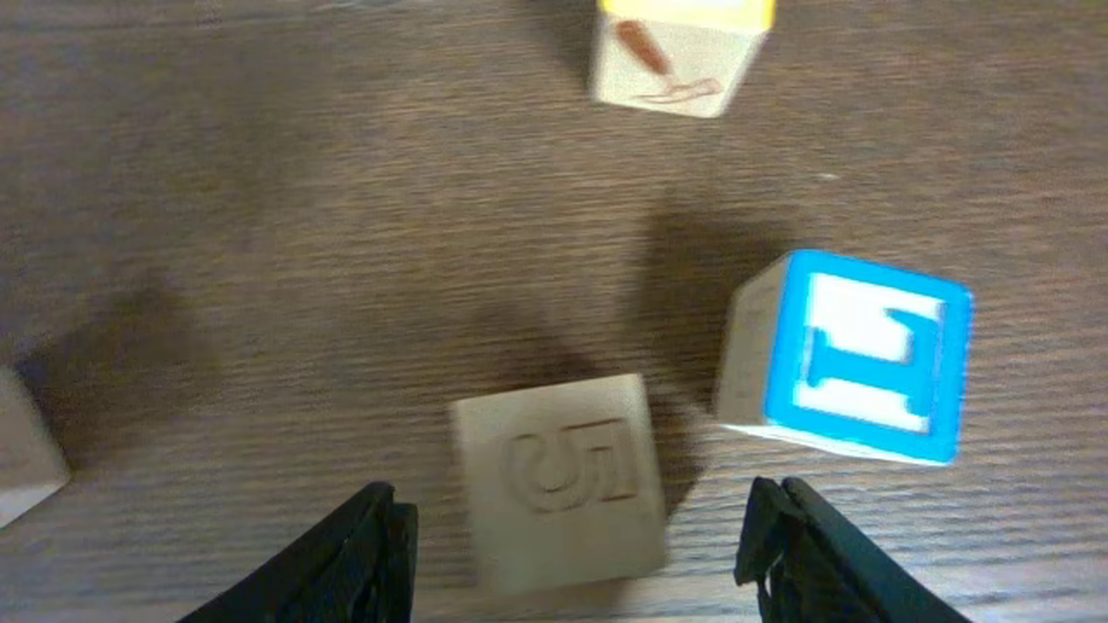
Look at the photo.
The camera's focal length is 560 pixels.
width across the wooden block at (556,442):
3.0 centimeters.
lens-to-wooden block at (556,442) distance:
9.0 centimeters.
